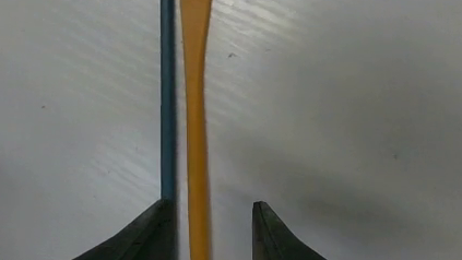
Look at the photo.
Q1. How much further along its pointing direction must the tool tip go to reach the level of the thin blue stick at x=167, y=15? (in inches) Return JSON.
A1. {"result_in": 2.9}

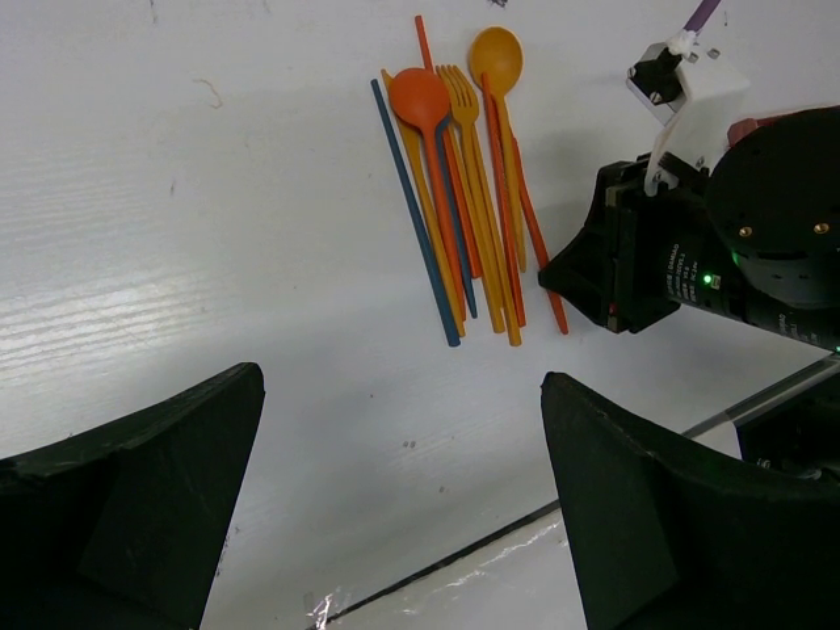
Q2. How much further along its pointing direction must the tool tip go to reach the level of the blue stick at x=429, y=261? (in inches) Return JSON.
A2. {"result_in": 6.8}

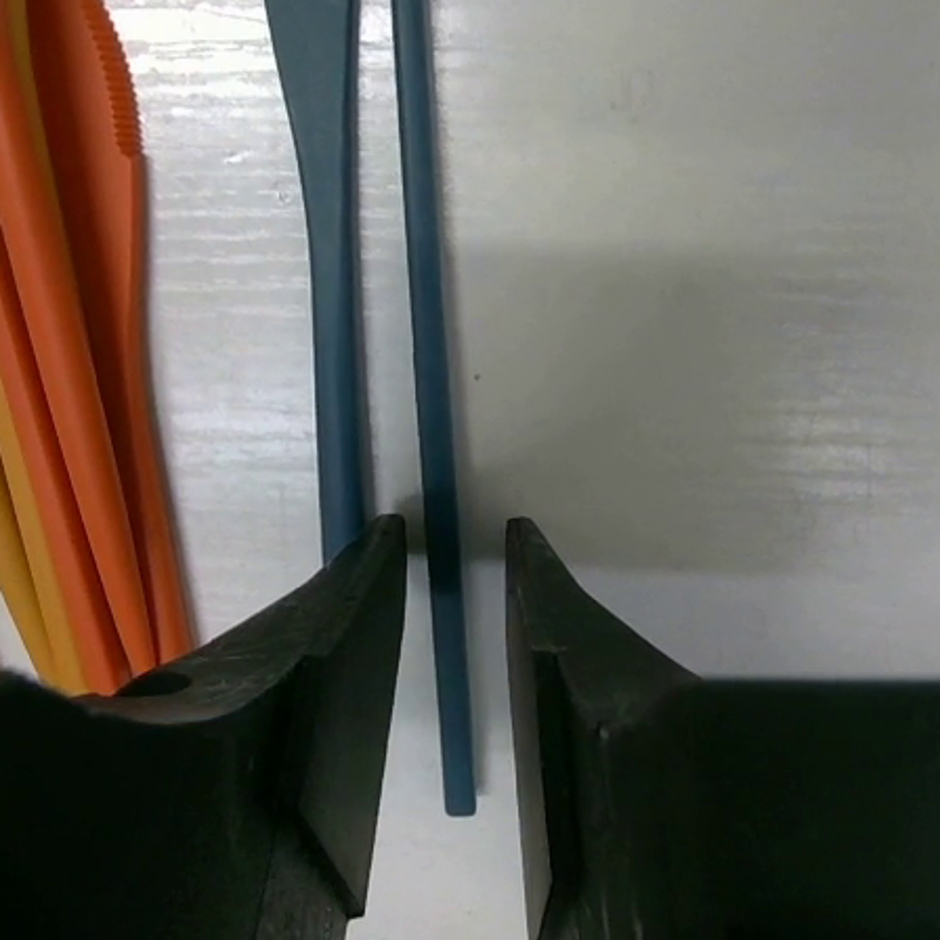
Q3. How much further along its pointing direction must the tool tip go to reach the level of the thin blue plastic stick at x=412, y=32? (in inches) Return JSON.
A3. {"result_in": 1.4}

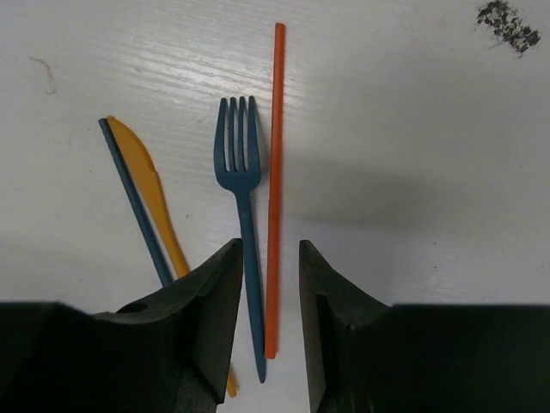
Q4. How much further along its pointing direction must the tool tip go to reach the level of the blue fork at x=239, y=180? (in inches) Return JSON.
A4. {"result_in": 1.4}

